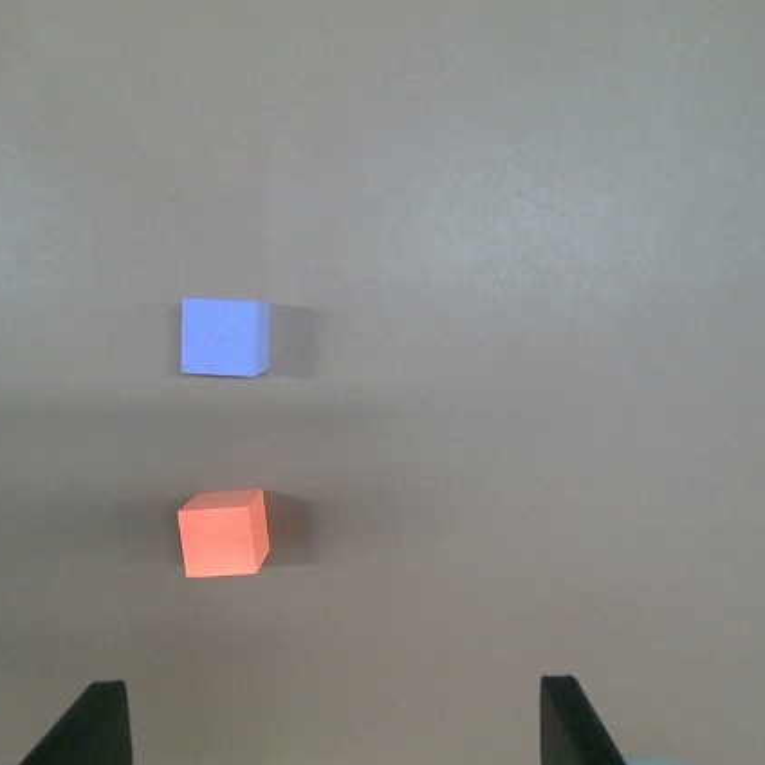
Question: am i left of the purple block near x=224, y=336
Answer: No.

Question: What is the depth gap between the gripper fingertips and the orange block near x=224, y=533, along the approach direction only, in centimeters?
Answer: 42.4 cm.

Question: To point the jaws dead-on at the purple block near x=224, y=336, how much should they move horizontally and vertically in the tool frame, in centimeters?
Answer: 11.0 cm left and 9.3 cm up.

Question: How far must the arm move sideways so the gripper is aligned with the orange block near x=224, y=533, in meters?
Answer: 0.118 m left.

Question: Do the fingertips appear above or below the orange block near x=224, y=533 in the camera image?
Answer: Below.

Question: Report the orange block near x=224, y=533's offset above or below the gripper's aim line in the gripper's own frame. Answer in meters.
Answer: 0.072 m down.

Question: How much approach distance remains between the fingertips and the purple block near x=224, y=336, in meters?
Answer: 0.406 m.

